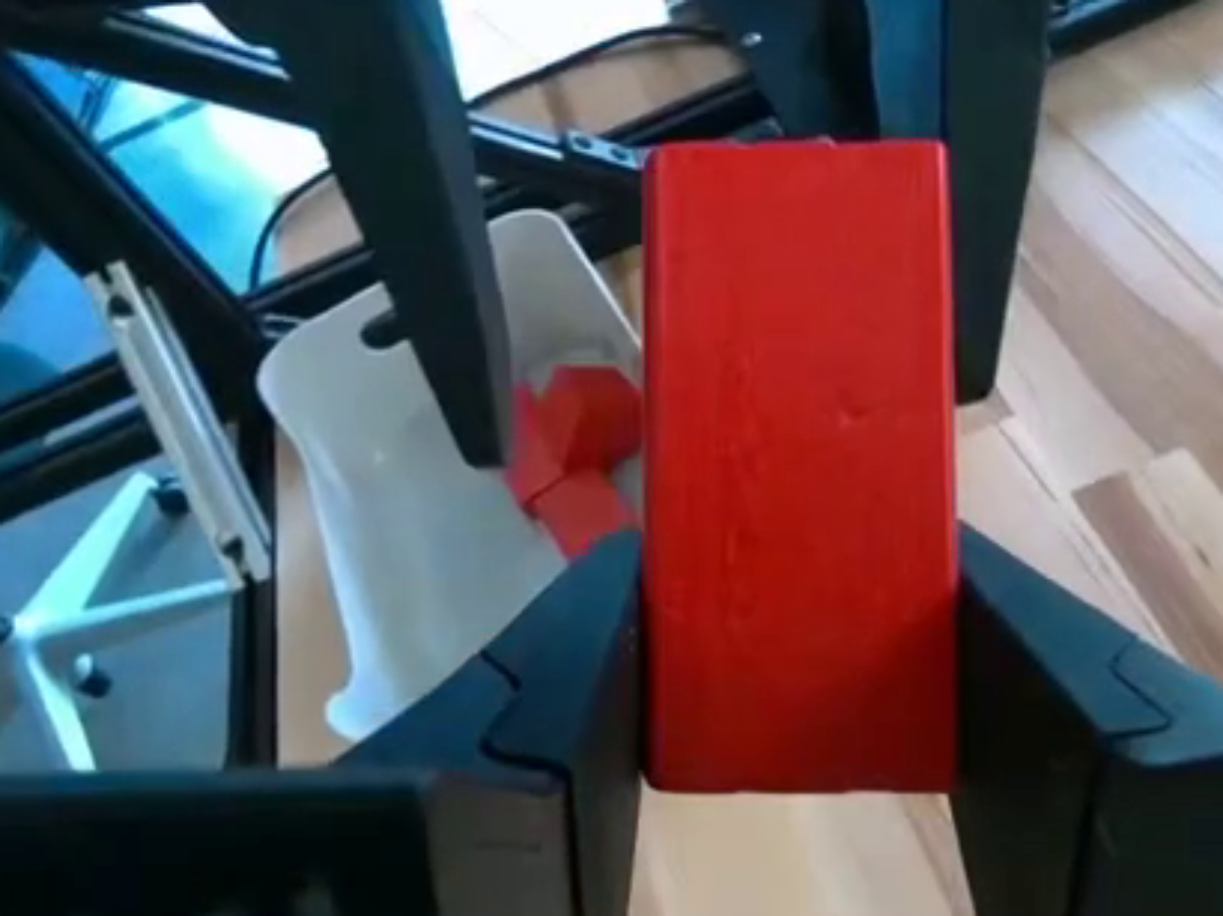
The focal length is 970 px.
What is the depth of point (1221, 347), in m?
0.363
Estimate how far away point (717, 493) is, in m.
0.090
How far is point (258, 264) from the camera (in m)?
0.575
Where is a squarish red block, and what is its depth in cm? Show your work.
Position in the image: (800, 502)
Endpoints: (799, 144), (799, 789)
Size in the image = 789 - 144 = 645 px
Real size ≈ 6.0 cm
Distance from the camera = focal length · real size / size in the image = 970 · 6.0 / 645 = 9.0 cm
